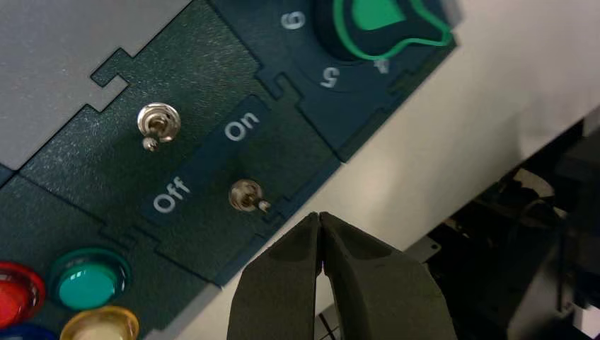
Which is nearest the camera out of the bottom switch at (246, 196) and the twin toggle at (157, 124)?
twin toggle

